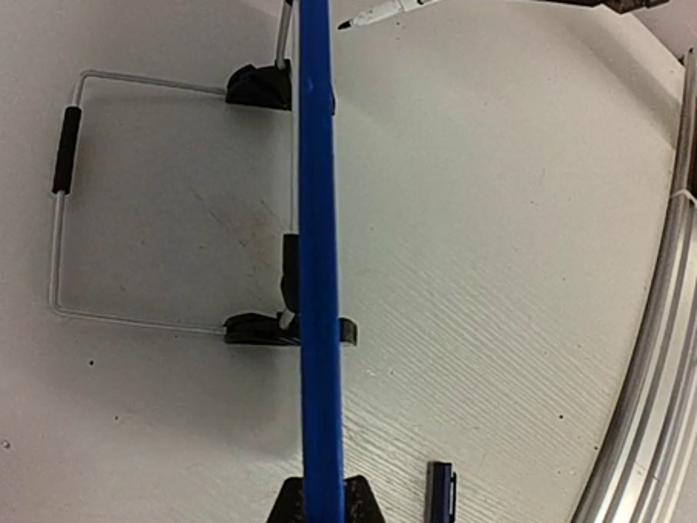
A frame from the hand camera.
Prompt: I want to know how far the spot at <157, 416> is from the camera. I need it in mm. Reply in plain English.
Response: The camera is separated from the spot at <157, 416> by 256 mm.

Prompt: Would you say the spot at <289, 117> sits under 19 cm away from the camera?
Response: nope

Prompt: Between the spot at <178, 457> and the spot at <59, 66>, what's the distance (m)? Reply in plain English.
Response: The real-world distance between the spot at <178, 457> and the spot at <59, 66> is approximately 0.254 m.

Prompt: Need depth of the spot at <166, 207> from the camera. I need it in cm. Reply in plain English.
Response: In this image, the depth of the spot at <166, 207> is roughly 29.0 cm.

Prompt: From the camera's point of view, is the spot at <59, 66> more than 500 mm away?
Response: nope

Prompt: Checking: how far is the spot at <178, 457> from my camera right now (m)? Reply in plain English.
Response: The spot at <178, 457> is at a depth of 0.254 m.

